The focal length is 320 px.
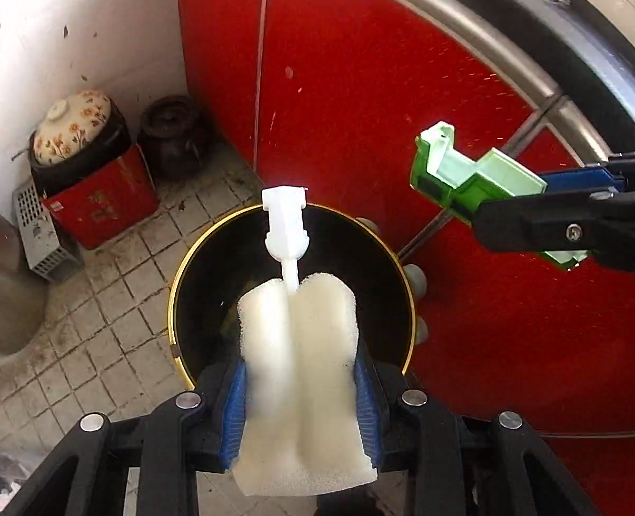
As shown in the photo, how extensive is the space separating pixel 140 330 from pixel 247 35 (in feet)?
2.34

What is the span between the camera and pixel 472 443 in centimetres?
6.4

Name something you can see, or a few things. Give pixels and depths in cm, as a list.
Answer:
- toy car shell (470, 180): 9.2 cm
- flowered clay pot (72, 128): 50.3 cm
- white plastic stem (286, 228): 12.5 cm
- red box (101, 207): 66.5 cm
- dark jar (175, 128): 73.3 cm

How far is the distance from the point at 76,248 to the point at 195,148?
441 millimetres

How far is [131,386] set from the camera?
0.66m

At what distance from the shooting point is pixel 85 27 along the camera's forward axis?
1.483ft

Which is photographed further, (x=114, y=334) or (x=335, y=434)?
(x=114, y=334)

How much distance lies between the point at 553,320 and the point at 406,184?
24.7cm

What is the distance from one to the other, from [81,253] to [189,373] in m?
0.77

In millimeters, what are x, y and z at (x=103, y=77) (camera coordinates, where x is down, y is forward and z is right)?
(-481, 611, -548)

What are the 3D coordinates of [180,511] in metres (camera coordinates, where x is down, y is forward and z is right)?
(0.045, 0.040, -0.023)

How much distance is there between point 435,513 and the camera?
0.04 metres

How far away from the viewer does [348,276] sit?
1.278ft

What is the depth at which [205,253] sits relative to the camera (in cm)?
32.5

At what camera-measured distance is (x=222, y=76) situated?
0.63 m

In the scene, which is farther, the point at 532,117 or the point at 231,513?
the point at 231,513

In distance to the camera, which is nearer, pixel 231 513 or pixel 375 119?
pixel 375 119

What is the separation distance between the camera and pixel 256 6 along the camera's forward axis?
1.253 feet
